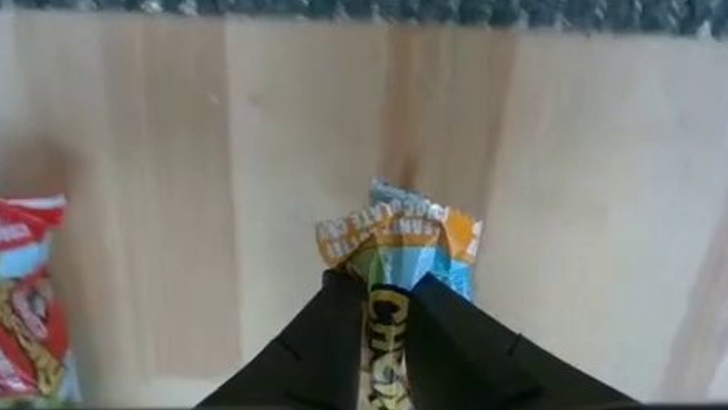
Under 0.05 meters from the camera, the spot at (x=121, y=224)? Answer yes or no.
No.
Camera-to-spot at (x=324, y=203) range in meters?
Its depth is about 0.126 meters.
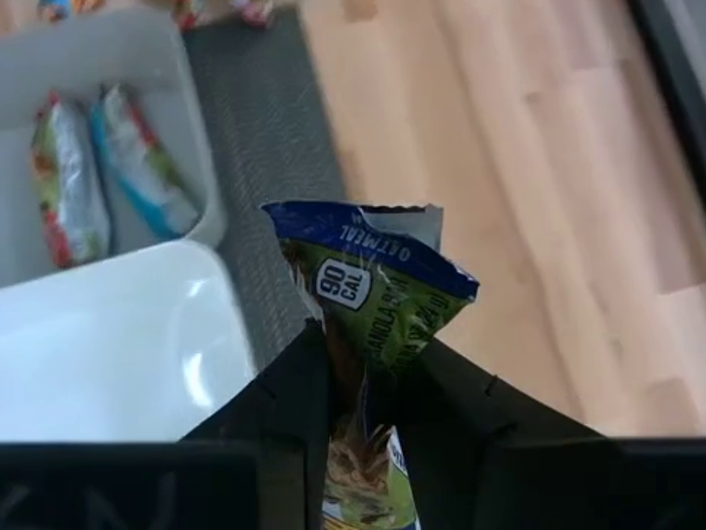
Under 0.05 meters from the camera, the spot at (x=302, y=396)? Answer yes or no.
No.
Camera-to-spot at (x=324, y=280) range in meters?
Its depth is about 0.089 meters.
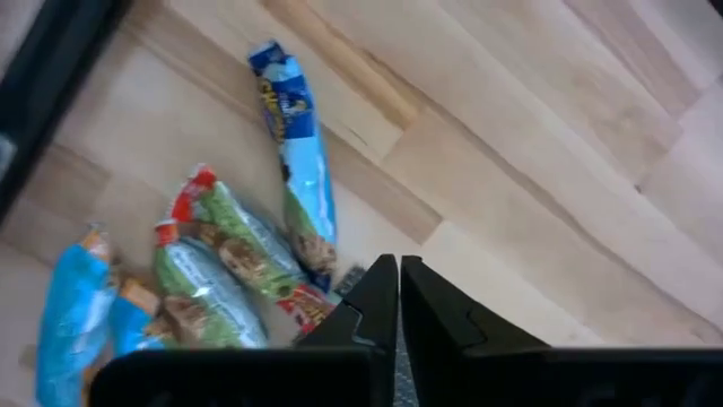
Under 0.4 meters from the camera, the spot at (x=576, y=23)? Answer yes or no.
Yes.
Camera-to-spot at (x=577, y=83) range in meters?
Its depth is about 0.208 meters.
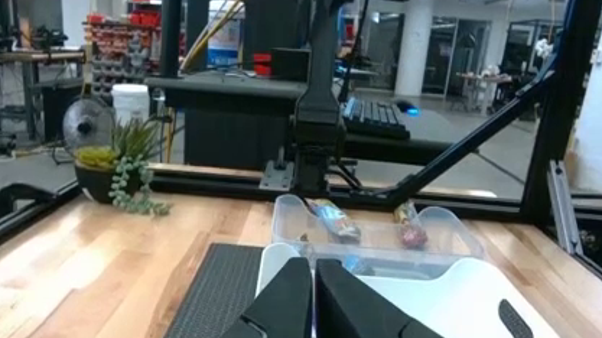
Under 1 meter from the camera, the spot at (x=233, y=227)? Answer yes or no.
Yes.
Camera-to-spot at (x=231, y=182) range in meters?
Its depth is about 0.822 meters.
